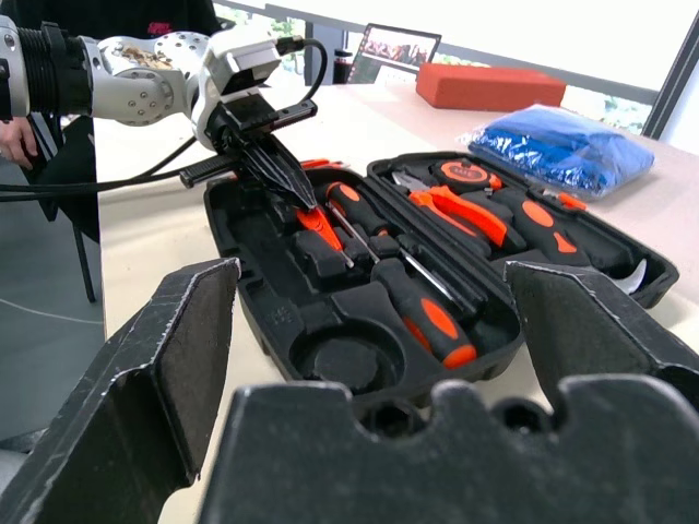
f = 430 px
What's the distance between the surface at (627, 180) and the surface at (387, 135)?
300 mm.
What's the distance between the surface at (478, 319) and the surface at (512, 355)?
34 mm.
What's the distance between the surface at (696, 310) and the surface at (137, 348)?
389 mm.
